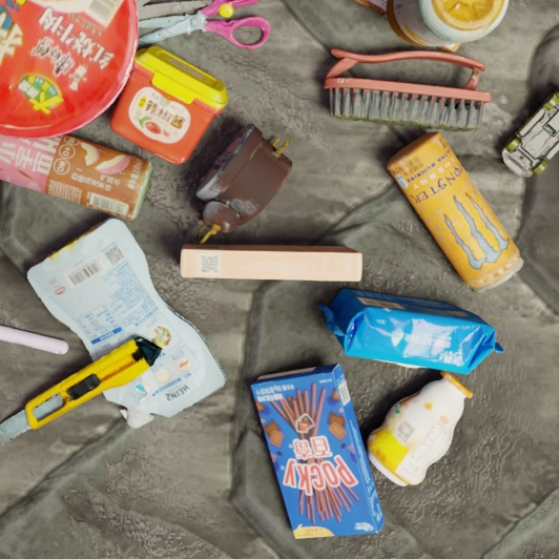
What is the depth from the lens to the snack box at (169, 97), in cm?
86.4
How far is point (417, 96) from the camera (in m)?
0.84
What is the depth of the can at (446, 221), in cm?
88.4
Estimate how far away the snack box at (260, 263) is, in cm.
86.9
